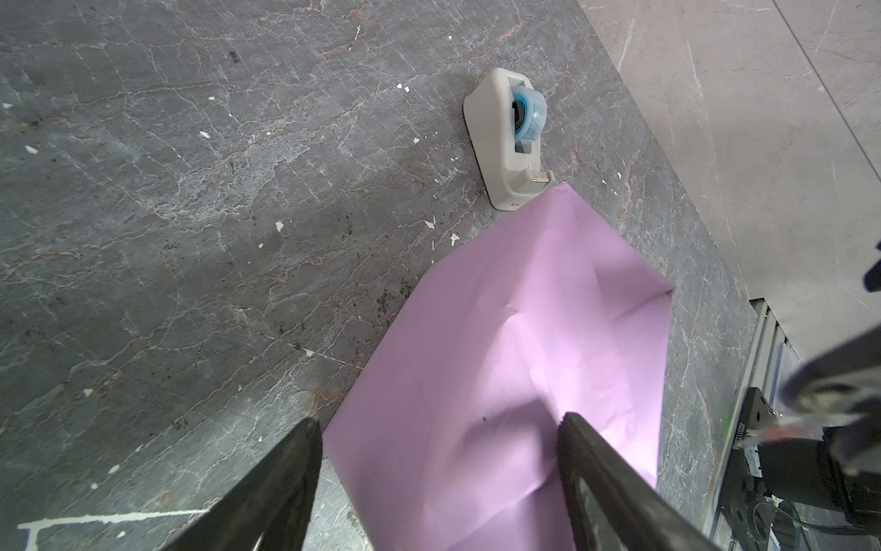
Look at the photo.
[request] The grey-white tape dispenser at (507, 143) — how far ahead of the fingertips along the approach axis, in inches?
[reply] Something like 9.1 inches.
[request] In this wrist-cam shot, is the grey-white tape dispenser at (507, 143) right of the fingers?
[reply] yes
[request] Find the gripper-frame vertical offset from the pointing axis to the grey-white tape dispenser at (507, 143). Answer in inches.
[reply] Move 2.1 inches up.
